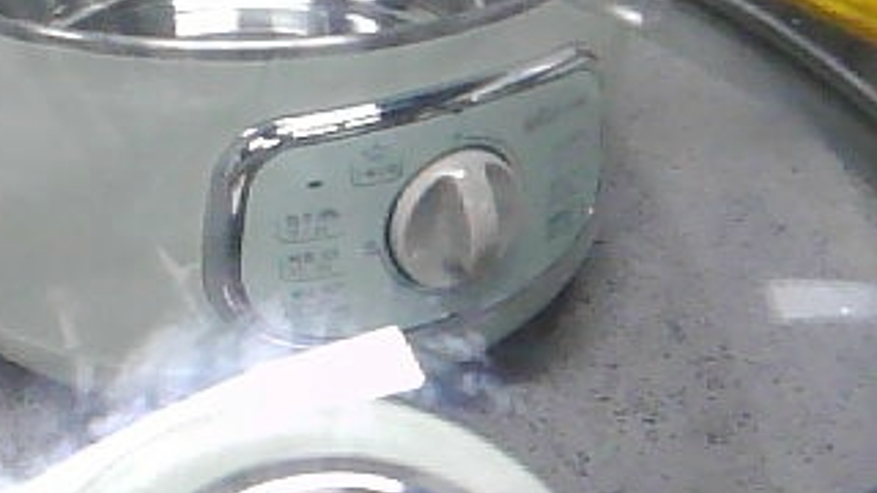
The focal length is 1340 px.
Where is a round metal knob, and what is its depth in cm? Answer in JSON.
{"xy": [459, 215], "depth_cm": 36.3}
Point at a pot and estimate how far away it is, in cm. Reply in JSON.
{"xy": [382, 157], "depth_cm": 34.3}
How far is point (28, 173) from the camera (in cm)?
34.9
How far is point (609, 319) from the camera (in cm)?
45.7
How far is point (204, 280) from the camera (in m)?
0.358
